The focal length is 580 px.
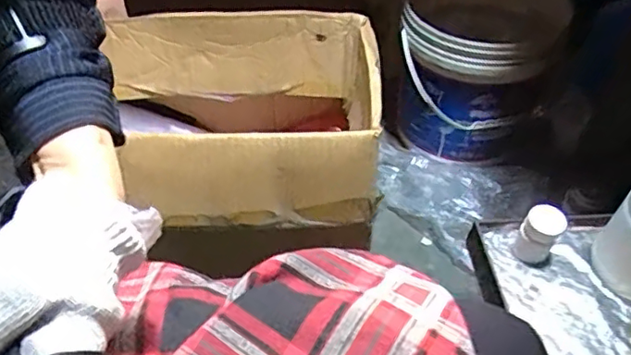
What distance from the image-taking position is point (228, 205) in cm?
67.2

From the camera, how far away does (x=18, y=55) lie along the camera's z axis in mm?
304

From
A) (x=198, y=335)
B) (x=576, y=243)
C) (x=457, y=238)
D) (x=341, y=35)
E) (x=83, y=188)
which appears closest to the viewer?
(x=83, y=188)

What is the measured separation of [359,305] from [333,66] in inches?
21.59

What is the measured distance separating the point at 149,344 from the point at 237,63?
0.591 meters

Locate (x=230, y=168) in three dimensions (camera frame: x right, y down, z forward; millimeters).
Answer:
(-96, -10, 655)

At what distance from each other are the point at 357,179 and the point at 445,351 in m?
0.350

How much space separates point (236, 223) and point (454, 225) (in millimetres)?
402

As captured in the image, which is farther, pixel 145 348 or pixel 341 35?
pixel 341 35

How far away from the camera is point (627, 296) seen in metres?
0.590

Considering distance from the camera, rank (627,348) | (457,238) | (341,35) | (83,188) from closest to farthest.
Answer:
(83,188) < (627,348) < (341,35) < (457,238)

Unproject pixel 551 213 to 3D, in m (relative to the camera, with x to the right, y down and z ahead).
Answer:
(0.229, 0.035, 0.585)

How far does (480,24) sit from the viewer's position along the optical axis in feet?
3.483

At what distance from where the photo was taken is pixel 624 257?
572 mm

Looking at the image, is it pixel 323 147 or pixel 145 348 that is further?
pixel 323 147

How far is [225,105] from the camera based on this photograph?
2.998ft

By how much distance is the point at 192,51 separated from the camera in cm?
86.5

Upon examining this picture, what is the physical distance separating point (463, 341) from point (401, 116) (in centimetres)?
77.4

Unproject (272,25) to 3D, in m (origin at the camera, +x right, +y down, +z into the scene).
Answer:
(-0.063, -0.221, 0.849)

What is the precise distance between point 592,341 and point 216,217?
0.405 meters

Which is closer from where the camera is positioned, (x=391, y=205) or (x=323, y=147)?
(x=323, y=147)

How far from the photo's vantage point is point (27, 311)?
0.764ft

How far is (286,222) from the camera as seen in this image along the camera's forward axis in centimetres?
68.2
